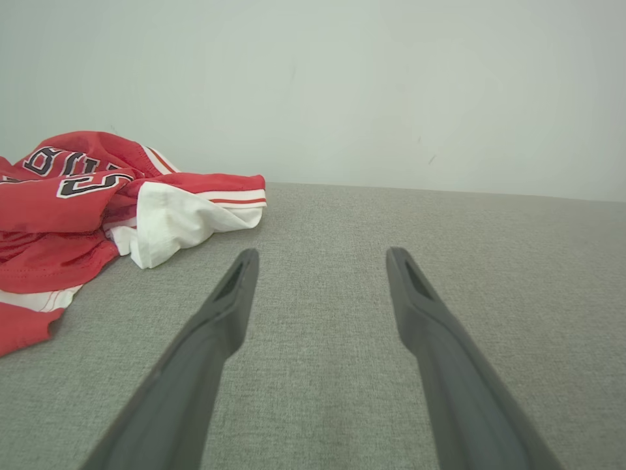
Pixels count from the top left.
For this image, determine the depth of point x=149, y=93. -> Maybe 22.5 inches.
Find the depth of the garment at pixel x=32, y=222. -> I'd estimate 9.0 inches.
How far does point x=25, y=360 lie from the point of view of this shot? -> Somewhere near 7.8 inches.
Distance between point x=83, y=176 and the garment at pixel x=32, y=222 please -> They're about 2.3 inches apart.
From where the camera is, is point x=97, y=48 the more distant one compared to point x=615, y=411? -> Yep.
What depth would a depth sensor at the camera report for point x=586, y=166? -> The camera is 24.7 inches from point x=586, y=166.
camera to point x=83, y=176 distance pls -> That's 10.6 inches.
